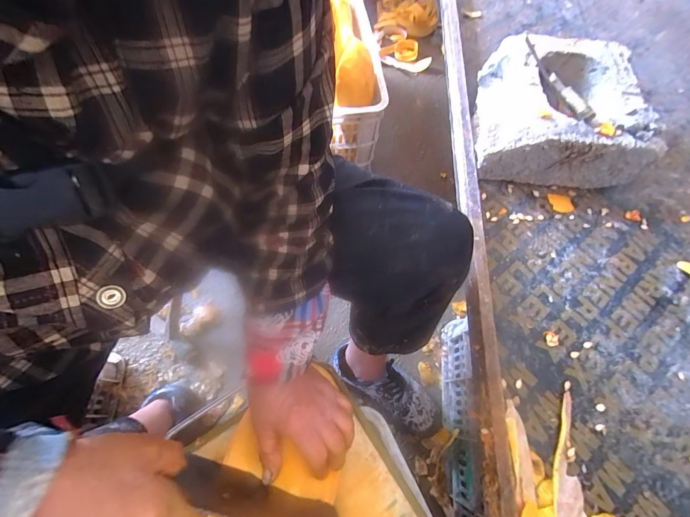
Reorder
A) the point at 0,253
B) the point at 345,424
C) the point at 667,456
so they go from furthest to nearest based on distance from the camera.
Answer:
the point at 667,456
the point at 345,424
the point at 0,253

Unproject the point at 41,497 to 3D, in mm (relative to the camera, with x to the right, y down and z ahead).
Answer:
(-184, 145, 205)

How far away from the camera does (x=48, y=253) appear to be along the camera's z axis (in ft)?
0.63

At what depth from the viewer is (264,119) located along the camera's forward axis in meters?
0.23

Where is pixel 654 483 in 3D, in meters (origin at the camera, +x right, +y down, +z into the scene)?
(0.384, 0.280, 0.419)

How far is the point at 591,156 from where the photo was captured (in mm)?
485

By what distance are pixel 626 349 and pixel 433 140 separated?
2.467ft

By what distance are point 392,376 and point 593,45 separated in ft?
2.22

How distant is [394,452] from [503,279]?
0.29m

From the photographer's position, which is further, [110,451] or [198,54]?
[110,451]

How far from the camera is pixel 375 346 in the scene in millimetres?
537

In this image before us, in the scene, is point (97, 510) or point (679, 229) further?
point (679, 229)

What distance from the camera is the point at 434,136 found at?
1043 mm

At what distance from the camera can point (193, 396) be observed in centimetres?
71.7

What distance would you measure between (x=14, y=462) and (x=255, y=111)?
26.5 cm

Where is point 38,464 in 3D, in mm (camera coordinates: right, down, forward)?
(-192, 129, 211)

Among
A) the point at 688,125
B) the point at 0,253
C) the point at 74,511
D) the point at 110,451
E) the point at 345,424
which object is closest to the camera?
the point at 0,253

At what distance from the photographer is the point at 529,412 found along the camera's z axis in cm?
43.6

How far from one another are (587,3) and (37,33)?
3.702 feet

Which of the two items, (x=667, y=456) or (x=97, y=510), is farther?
(x=667, y=456)

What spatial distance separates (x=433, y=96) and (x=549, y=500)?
1.11 m

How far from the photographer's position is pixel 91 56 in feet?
0.46

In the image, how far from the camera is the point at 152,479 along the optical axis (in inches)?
9.85
